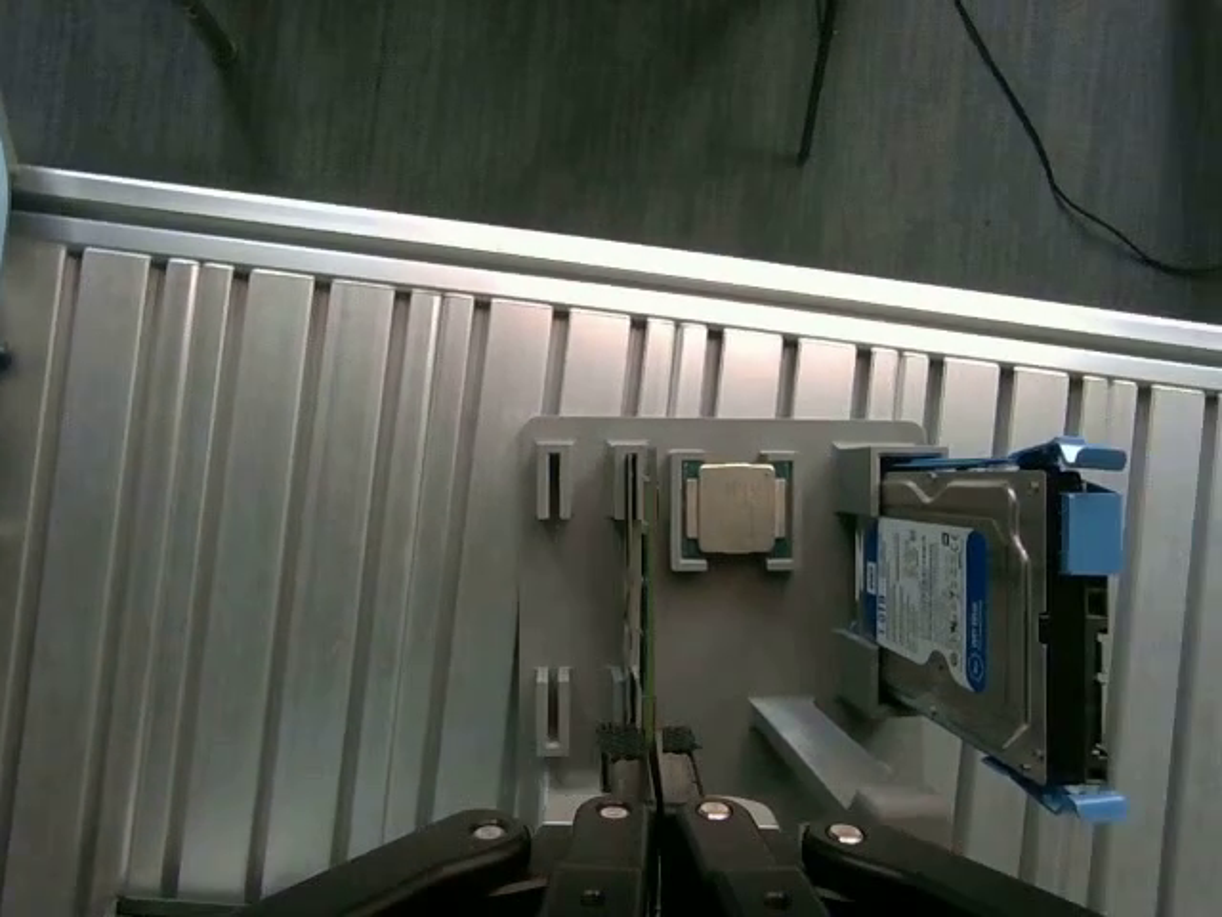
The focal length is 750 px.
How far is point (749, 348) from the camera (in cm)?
39.0
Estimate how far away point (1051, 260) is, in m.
1.323
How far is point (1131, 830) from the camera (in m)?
0.402
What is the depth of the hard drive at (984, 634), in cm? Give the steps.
Actual size ≈ 10.1 cm
Endpoints: (984, 470), (984, 751)
Size in pixels = 751 − 470 = 281 px
Distance from the camera = focal length × actual size / size in pixels = 750 × 10.1 / 281 = 27.0 cm
